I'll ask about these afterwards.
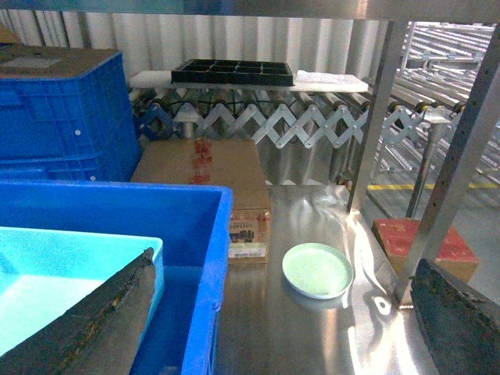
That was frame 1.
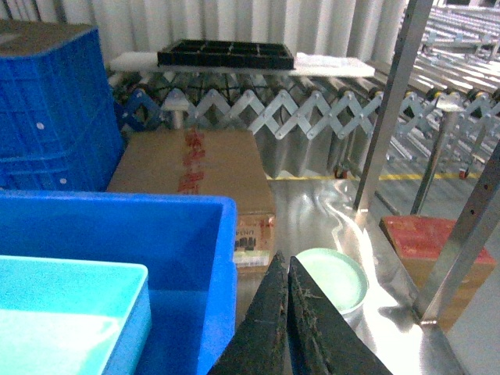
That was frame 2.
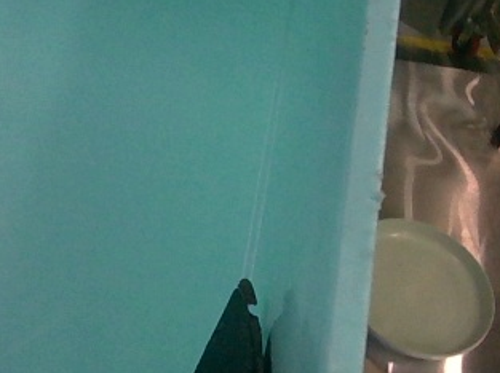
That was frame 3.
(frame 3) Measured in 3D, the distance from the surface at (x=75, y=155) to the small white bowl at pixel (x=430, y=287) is 0.699 m.
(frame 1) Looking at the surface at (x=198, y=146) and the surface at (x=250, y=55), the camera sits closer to the surface at (x=198, y=146).
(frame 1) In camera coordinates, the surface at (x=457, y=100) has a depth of 1.268 m.
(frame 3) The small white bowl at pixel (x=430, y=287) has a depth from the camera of 0.802 m.
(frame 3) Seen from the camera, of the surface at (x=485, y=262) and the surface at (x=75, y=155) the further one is the surface at (x=485, y=262).
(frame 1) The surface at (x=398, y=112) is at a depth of 1.177 m.
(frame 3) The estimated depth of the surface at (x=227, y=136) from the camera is 0.171 m.
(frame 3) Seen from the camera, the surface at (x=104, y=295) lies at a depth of 0.160 m.
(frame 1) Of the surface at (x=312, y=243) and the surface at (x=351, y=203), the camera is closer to the surface at (x=312, y=243).
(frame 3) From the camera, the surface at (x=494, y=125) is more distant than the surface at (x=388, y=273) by 0.235 m.
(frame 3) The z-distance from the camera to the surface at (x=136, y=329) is 0.159 m.
